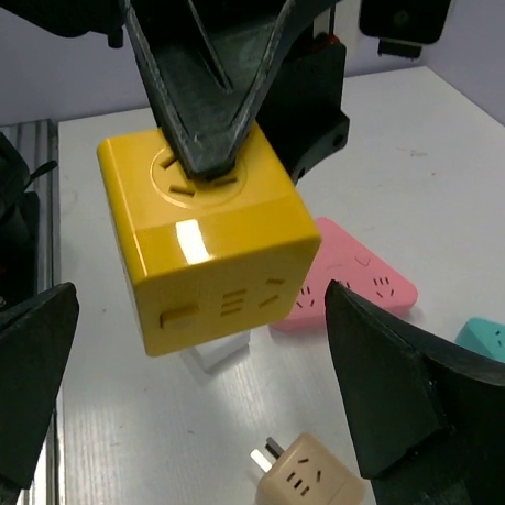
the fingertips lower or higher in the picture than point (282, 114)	Lower
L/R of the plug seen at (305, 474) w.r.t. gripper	Right
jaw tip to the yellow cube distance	29 mm
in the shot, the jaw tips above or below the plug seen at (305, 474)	Above
